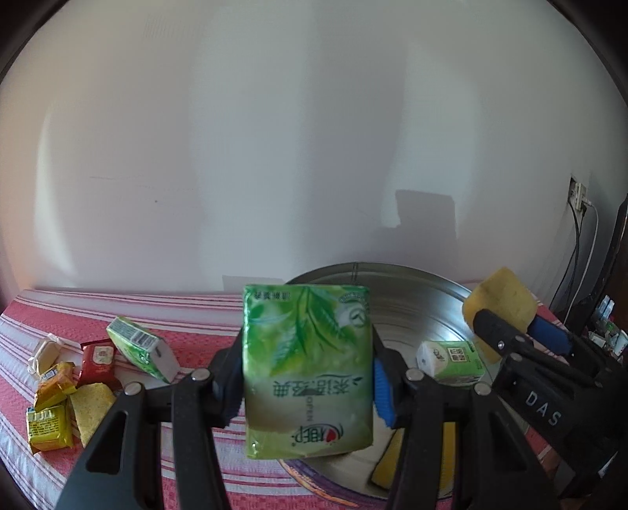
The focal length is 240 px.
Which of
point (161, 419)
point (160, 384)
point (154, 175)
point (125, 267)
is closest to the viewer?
point (161, 419)

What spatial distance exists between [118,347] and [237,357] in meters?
0.19

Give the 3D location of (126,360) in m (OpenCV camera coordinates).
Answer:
(-0.191, 0.099, 0.187)

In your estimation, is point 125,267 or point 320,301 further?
point 125,267

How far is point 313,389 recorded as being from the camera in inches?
3.29

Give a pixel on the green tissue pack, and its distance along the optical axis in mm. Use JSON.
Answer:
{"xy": [308, 369], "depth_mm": 86}

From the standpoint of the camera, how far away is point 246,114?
24.2cm

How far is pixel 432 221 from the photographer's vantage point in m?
0.33

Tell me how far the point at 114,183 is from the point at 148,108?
122 mm

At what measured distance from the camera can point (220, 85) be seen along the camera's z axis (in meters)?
0.22

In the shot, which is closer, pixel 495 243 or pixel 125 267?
pixel 125 267

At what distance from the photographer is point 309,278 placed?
0.829ft

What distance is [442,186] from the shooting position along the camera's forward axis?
0.30m

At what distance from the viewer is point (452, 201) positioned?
0.32 metres

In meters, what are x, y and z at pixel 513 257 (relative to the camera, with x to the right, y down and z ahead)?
(0.452, -0.020, 0.386)

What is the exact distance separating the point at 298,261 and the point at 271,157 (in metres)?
0.15

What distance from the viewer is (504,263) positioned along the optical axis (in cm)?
39.0

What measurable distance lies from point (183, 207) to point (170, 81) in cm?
18.1
